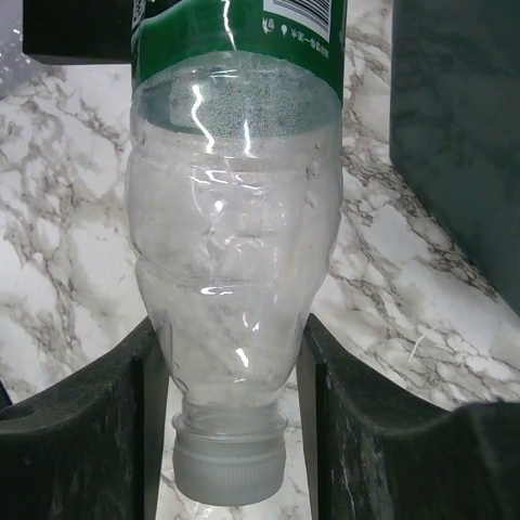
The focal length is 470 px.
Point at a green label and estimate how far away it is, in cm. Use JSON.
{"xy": [287, 29], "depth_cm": 10.9}
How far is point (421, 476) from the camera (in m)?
0.041
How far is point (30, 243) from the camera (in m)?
0.485
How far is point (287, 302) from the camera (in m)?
0.119
